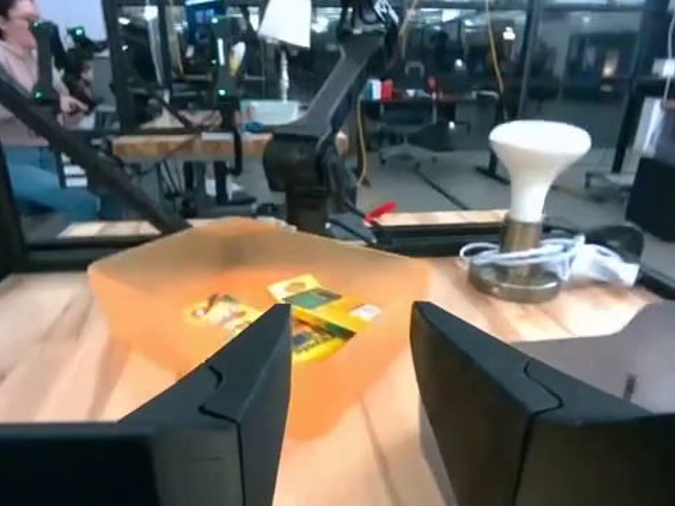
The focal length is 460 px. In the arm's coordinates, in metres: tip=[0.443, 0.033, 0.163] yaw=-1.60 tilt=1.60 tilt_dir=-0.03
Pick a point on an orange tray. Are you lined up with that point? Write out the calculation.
Orange tray: at (151, 331)
Going straight down, the gripper lands: below the image
Gap right in the image ≈ -0.147 m
Gap up in the image ≈ 0.224 m
Image right, in the arm's axes = (cos(yaw), sin(yaw)) = (cos(-1.60), sin(-1.60)) = (-0.029, -1.000)
Image up, in the arm's axes = (-sin(yaw), cos(yaw)) = (1.000, -0.029)
Move = gap right × image right + gap up × image up = -0.147 × (-0.029, -1.000) + 0.224 × (1.000, -0.029) = (0.228, 0.141) m
Goal = tip + move = (0.443, 0.033) + (0.228, 0.141) = (0.671, 0.174) m
Distance to move = √(0.228² + 0.141²) = 0.268 m
Lined up (within 0.02 m)? 0.268 ≥ 0.02, so no
